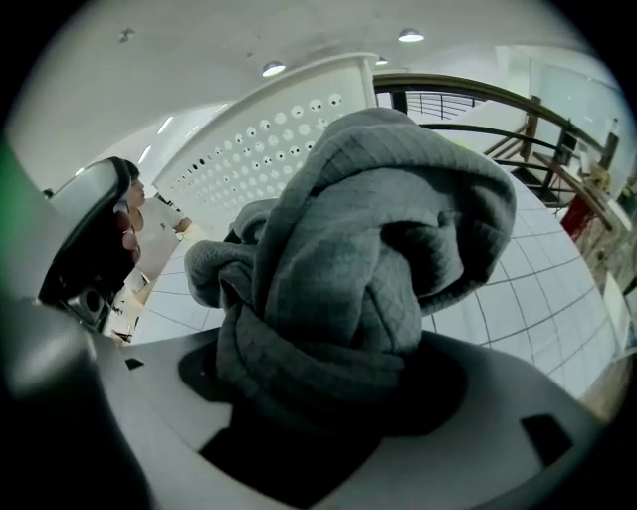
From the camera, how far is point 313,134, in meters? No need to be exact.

0.29 m

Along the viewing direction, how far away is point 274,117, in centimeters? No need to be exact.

26 cm

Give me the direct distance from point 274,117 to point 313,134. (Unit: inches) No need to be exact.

4 in

